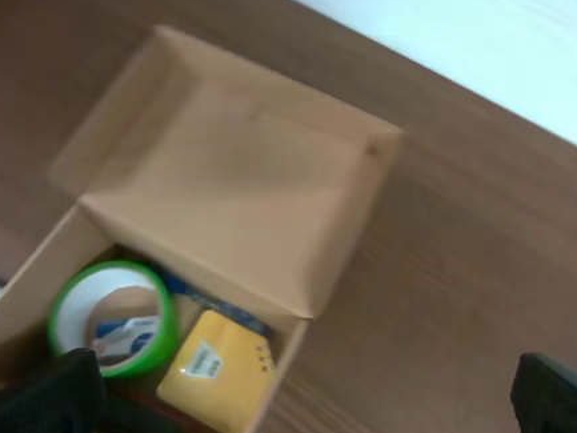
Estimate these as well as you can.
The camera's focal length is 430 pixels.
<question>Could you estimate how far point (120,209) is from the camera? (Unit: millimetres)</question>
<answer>320 mm</answer>
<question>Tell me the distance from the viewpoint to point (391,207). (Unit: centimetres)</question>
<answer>44.1 cm</answer>
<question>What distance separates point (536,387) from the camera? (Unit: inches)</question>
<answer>3.3 in</answer>
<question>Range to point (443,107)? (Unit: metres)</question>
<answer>0.494 m</answer>
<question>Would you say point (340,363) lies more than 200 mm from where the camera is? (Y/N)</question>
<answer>Y</answer>
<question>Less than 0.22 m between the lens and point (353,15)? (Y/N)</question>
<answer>N</answer>
